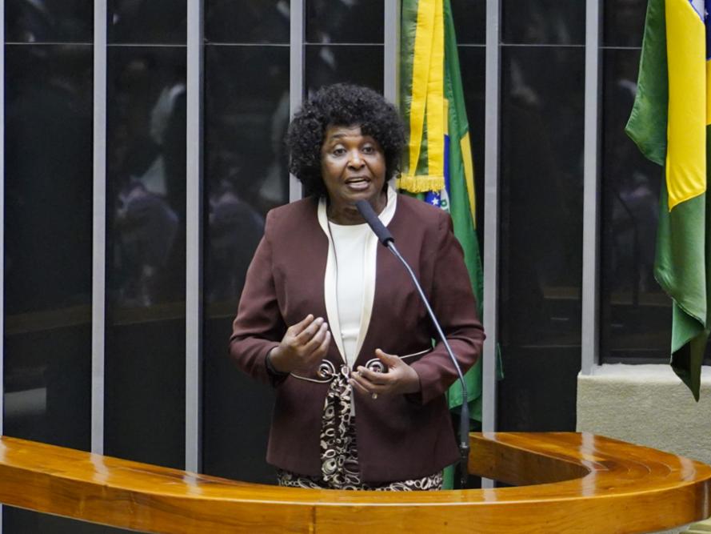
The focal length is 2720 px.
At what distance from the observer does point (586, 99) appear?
395 inches

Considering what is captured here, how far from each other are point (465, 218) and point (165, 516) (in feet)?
14.4

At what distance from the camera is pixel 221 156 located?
36.1 feet

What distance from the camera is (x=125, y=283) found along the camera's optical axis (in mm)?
11117

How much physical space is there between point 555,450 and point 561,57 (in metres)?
3.72

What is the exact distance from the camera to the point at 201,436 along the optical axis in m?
11.1

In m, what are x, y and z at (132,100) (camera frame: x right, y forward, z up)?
(-0.91, 11.03, 0.68)

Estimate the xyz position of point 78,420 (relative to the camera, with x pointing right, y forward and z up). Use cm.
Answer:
(-115, 1124, -64)

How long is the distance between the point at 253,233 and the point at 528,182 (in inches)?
48.5

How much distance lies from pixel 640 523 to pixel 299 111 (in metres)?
1.89

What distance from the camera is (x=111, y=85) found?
11.0 meters

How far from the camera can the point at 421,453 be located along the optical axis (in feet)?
21.2

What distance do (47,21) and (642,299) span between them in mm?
2712

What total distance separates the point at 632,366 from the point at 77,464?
4.33 m

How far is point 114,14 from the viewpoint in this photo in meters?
11.0

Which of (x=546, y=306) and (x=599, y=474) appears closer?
(x=599, y=474)

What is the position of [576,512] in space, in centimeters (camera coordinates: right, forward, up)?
(44, 541, -49)

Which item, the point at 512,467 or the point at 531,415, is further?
the point at 531,415

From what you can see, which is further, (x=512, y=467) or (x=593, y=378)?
(x=593, y=378)

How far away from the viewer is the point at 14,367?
1125 centimetres

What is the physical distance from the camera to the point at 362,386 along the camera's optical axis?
6074 mm
